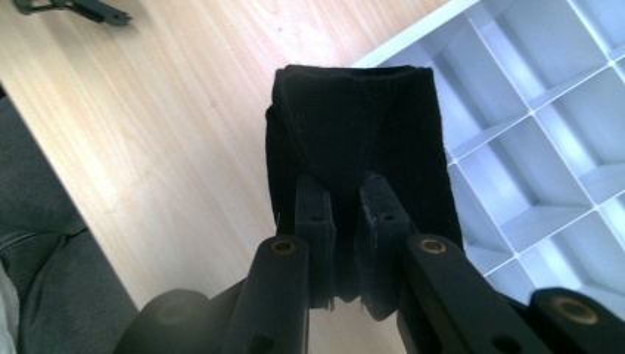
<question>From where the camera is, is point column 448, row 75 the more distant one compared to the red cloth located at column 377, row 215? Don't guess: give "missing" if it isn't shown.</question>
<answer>missing</answer>
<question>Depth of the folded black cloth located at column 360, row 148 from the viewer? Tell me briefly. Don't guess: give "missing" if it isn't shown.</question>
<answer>Maybe 0.10 m.</answer>
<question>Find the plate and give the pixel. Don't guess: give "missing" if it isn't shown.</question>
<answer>missing</answer>
